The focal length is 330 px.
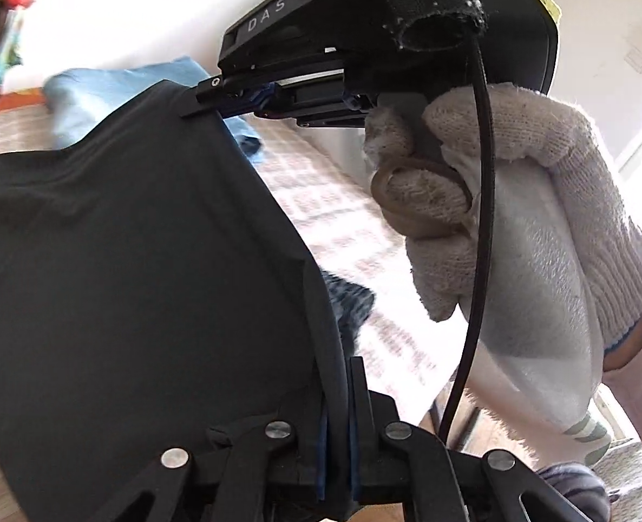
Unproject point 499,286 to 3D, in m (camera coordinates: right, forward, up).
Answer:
(0.062, 0.103, -0.008)

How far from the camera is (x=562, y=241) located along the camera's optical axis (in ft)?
0.30

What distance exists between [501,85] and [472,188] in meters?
0.04

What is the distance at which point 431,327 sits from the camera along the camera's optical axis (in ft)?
1.14

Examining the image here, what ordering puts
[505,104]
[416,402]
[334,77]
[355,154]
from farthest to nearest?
[355,154] → [416,402] → [334,77] → [505,104]

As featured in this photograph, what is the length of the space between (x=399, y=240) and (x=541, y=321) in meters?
0.36

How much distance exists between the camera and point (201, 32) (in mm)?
475

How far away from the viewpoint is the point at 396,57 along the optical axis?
109 millimetres

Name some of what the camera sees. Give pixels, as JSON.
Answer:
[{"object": "dark pants", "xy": [131, 293]}]

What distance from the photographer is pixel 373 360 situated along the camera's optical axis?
10.93 inches

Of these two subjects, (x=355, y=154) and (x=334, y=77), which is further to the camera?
(x=355, y=154)

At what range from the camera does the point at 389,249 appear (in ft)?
1.38

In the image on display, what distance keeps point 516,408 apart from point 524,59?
522 millimetres

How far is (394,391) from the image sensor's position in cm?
26.3

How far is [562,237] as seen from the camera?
0.09 m

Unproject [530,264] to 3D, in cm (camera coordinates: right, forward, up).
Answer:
(7.0, 9.5, 0.0)

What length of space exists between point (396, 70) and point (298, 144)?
42.9cm
